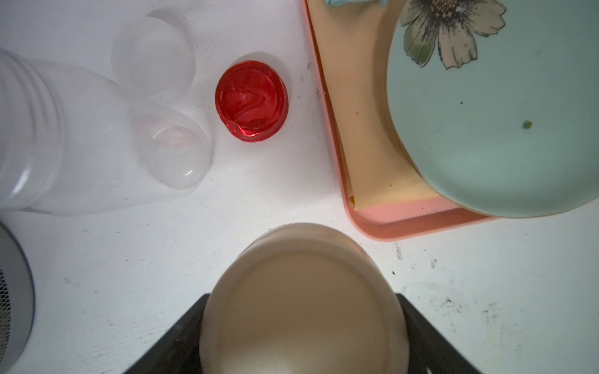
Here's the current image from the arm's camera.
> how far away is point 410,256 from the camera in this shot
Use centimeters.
18.9 centimeters
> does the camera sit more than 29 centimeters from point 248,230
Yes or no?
No
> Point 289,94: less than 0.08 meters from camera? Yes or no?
No
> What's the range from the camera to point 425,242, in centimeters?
18.8 centimeters
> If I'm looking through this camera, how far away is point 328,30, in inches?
6.9 inches
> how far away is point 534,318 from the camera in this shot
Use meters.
0.184 meters
